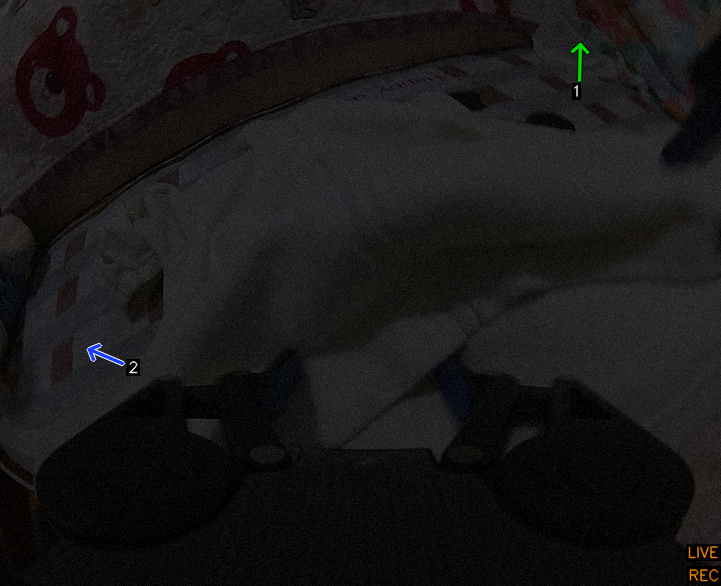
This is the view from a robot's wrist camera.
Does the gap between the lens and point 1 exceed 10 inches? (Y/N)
Y.
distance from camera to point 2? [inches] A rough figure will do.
Roughly 14 inches.
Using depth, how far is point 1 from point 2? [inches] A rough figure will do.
Somewhere around 48 inches.
